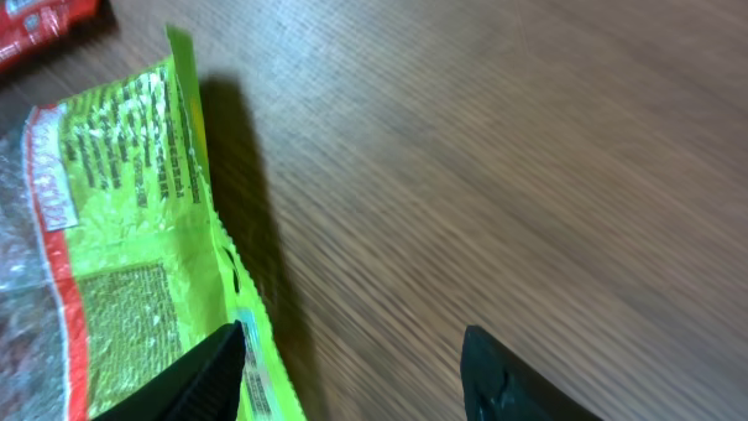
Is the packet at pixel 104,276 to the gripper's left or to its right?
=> Going by the photo, left.
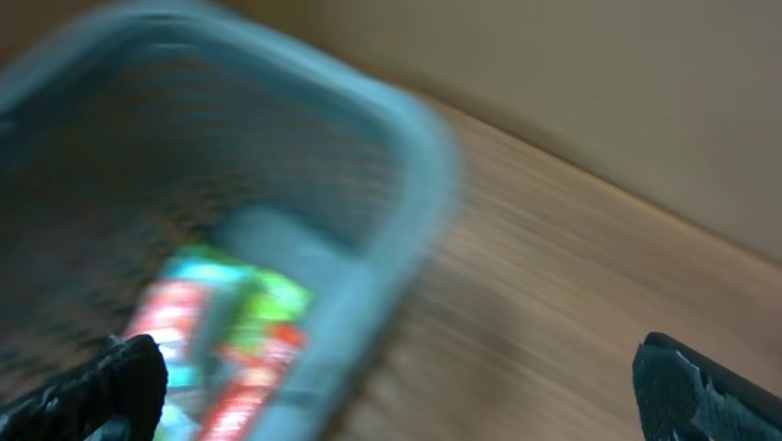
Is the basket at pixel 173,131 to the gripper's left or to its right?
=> Going by the photo, left.
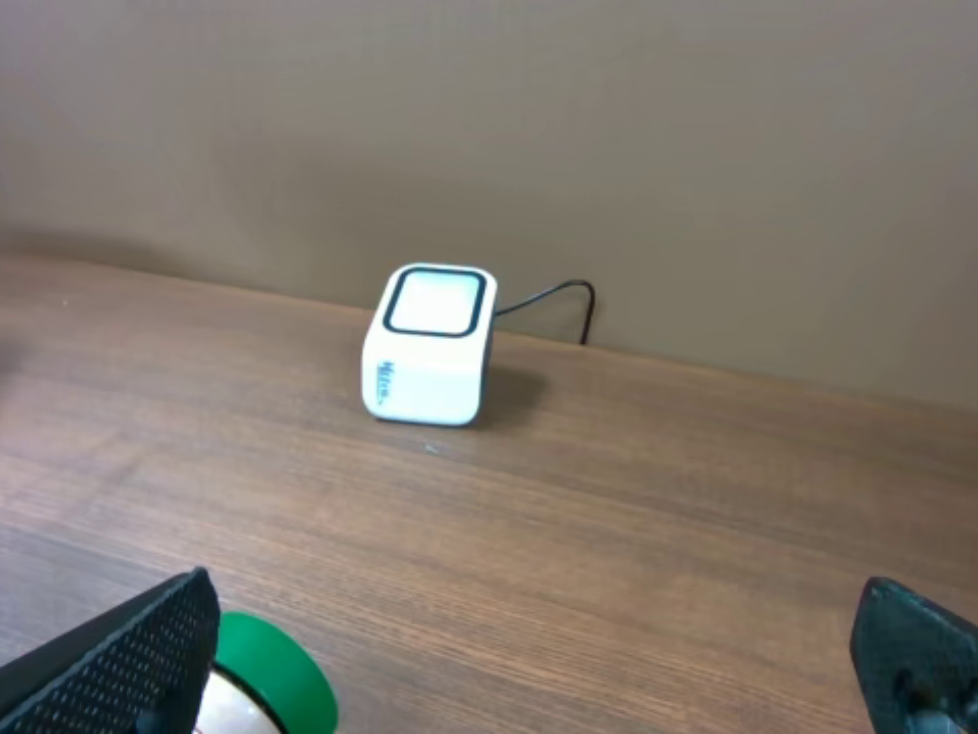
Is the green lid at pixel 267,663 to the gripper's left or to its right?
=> Going by the photo, left.
